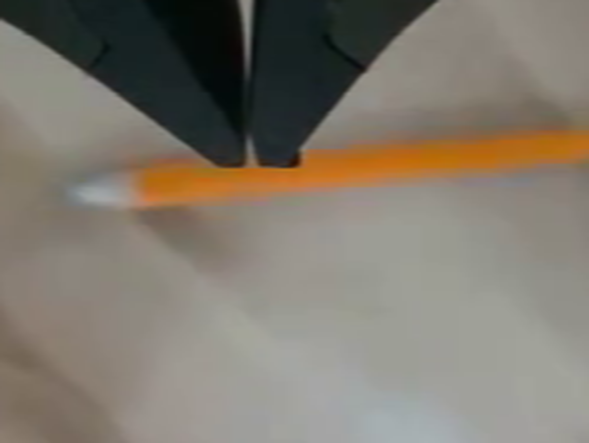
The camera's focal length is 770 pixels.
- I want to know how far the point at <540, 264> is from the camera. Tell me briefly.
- Around 0.185 meters.
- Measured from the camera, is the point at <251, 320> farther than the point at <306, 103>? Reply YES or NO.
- YES
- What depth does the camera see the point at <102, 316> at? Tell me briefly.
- Estimated at 0.140 meters.
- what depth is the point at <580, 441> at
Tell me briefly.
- Looks like 0.190 meters.
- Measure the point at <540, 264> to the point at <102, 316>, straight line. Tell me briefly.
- About 0.105 meters, straight-line.
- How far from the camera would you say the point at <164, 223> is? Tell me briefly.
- 0.145 meters or so.
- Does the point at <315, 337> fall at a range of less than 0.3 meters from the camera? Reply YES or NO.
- YES
